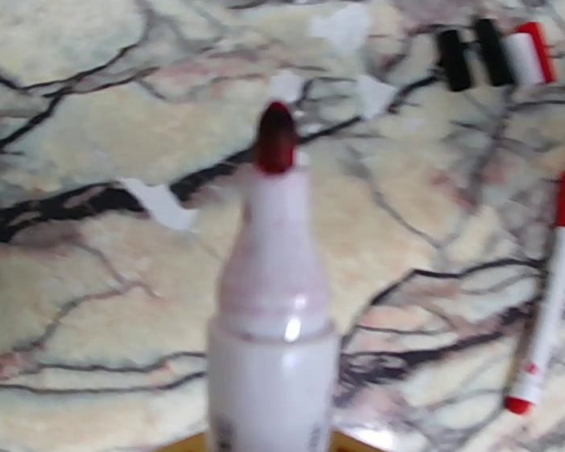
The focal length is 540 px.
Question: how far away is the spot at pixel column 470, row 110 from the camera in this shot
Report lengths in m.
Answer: Maybe 0.266 m.

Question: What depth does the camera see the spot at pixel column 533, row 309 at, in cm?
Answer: 26.9 cm or so.

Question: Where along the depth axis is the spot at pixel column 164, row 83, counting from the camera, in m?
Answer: Somewhere near 0.205 m.

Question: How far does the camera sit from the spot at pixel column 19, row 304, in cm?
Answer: About 17.5 cm.

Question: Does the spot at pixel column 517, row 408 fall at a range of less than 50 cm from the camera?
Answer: yes

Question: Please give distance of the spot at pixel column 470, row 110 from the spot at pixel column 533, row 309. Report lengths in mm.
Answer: Just about 115 mm.

